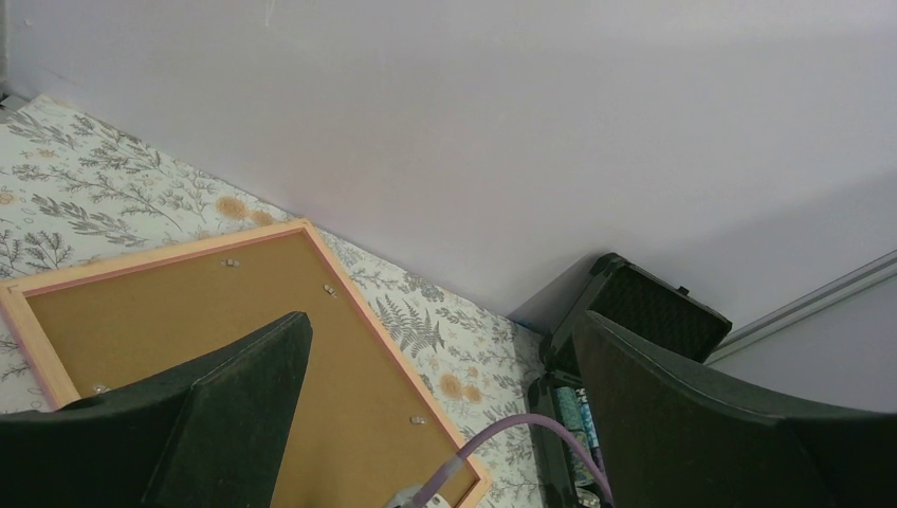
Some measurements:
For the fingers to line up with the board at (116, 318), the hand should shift 32 centimeters to the left.
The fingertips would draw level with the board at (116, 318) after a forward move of 15 centimeters.
